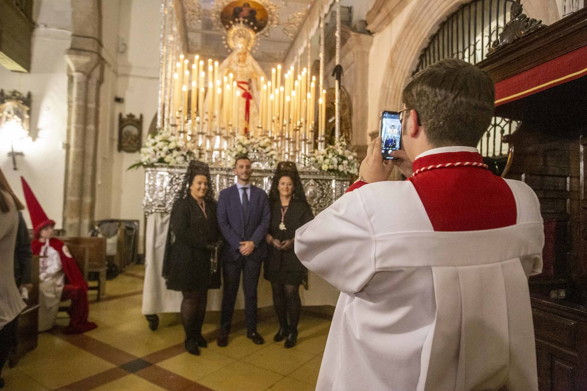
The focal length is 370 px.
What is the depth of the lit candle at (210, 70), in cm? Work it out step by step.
Edge pixels: (210, 59), (210, 82)
Real size ≈ 29.2 cm
Apparent size = 82 - 59 = 23 px
Depth = focal length · real size / apparent size = 370 · 29.2 / 23 = 469.7 cm
